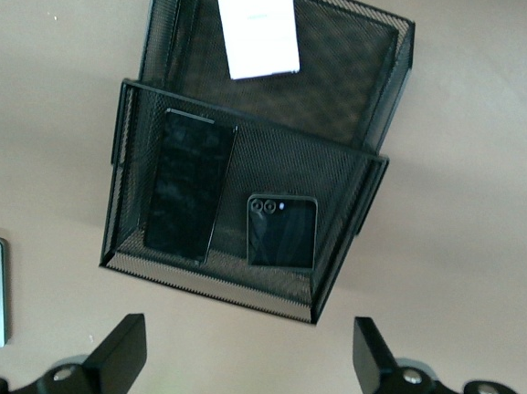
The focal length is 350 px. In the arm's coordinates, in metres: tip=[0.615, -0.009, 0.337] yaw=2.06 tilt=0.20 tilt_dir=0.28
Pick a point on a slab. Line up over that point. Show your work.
Slab: pixel (190, 184)
Where the gripper would land: (271, 194)
Offset right in the image: about -0.082 m
Offset up in the image: about 0.010 m
Image right, in the arm's axes = (cos(yaw), sin(yaw)) = (cos(2.06), sin(2.06)) = (-0.470, 0.883)
Image up, in the arm's axes = (-sin(yaw), cos(yaw)) = (-0.883, -0.470)
Move = offset right * image right + offset up * image up = -0.082 * (-0.470, 0.883) + 0.010 * (-0.883, -0.470) = (0.030, -0.077) m
New position = tip + move = (0.615, -0.009) + (0.030, -0.077) = (0.645, -0.086) m
Distance to move = sqrt(0.030^2 + (-0.077)^2) = 0.083 m
Already lined up (within 0.02 m)? 0.083 >= 0.02, so no
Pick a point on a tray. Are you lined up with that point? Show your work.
Tray: pixel (285, 289)
Where the gripper would land: (271, 194)
Offset right in the image: about 0.014 m
Offset up in the image: about -0.127 m
Image right, in the arm's axes = (cos(yaw), sin(yaw)) = (cos(2.06), sin(2.06)) = (-0.470, 0.883)
Image up, in the arm's axes = (-sin(yaw), cos(yaw)) = (-0.883, -0.470)
Move = offset right * image right + offset up * image up = 0.014 * (-0.470, 0.883) + (-0.127) * (-0.883, -0.470) = (0.106, 0.072) m
New position = tip + move = (0.615, -0.009) + (0.106, 0.072) = (0.721, 0.063) m
Distance to move = sqrt(0.106^2 + 0.072^2) = 0.128 m
Lined up (within 0.02 m)? 0.128 >= 0.02, so no
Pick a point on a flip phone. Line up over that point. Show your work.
Flip phone: pixel (282, 230)
Where the gripper would land: (271, 194)
Offset right in the image: about 0.011 m
Offset up in the image: about -0.037 m
Image right, in the arm's axes = (cos(yaw), sin(yaw)) = (cos(2.06), sin(2.06)) = (-0.470, 0.883)
Image up, in the arm's axes = (-sin(yaw), cos(yaw)) = (-0.883, -0.470)
Move = offset right * image right + offset up * image up = 0.011 * (-0.470, 0.883) + (-0.037) * (-0.883, -0.470) = (0.028, 0.027) m
New position = tip + move = (0.615, -0.009) + (0.028, 0.027) = (0.643, 0.018) m
Distance to move = sqrt(0.028^2 + 0.027^2) = 0.039 m
Already lined up (within 0.02 m)? 0.039 >= 0.02, so no
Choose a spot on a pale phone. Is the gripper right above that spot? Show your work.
Pale phone: pixel (258, 29)
Where the gripper would land: (271, 194)
Offset right in the image: about -0.015 m
Offset up in the image: about 0.160 m
Image right, in the arm's axes = (cos(yaw), sin(yaw)) = (cos(2.06), sin(2.06)) = (-0.470, 0.883)
Image up, in the arm's axes = (-sin(yaw), cos(yaw)) = (-0.883, -0.470)
Move = offset right * image right + offset up * image up = -0.015 * (-0.470, 0.883) + 0.160 * (-0.883, -0.470) = (-0.134, -0.088) m
New position = tip + move = (0.615, -0.009) + (-0.134, -0.088) = (0.481, -0.097) m
Distance to move = sqrt((-0.134)^2 + (-0.088)^2) = 0.160 m
Lined up (within 0.02 m)? 0.160 >= 0.02, so no
